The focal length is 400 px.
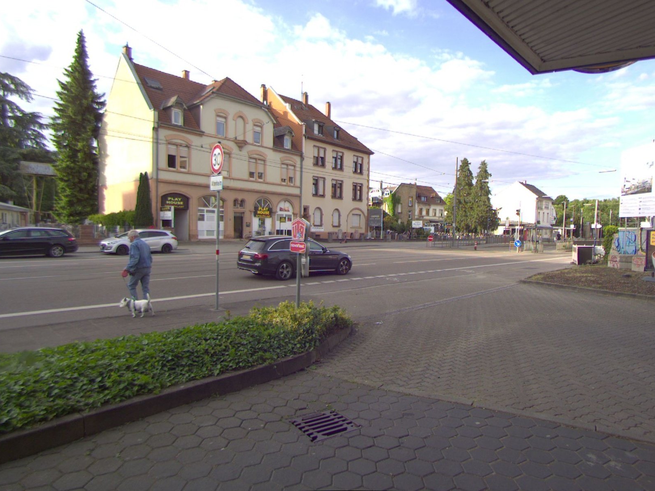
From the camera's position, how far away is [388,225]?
64626 mm

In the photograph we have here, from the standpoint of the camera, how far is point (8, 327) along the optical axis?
21.6ft

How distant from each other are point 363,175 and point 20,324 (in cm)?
4818

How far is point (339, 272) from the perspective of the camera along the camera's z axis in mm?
15738

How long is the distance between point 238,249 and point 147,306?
522 cm

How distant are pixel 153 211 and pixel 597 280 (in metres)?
31.5

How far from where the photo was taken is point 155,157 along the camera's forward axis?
33.6m

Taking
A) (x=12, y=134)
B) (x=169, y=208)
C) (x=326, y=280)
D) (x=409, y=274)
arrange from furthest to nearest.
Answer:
(x=12, y=134)
(x=169, y=208)
(x=409, y=274)
(x=326, y=280)

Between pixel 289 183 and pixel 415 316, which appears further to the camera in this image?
pixel 289 183

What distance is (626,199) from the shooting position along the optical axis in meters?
17.9

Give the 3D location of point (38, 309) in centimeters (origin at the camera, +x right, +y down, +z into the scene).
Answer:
(-583, 124, 851)

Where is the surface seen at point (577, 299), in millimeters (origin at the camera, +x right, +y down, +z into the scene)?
(6007, 1240, 9353)

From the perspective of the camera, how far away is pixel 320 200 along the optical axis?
4744cm

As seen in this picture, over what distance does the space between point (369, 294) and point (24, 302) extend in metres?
7.79

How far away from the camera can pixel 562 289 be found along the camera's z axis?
1095 cm

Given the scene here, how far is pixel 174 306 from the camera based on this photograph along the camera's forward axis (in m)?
8.56

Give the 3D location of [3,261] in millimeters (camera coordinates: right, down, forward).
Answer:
(-13240, 623, 17359)

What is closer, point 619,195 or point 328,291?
point 328,291

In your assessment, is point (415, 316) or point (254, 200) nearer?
point (415, 316)

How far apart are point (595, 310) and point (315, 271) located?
31.7 feet

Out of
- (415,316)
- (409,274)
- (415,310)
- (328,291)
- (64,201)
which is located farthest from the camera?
(64,201)

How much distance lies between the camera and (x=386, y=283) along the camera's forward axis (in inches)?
505

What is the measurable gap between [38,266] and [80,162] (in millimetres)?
29909
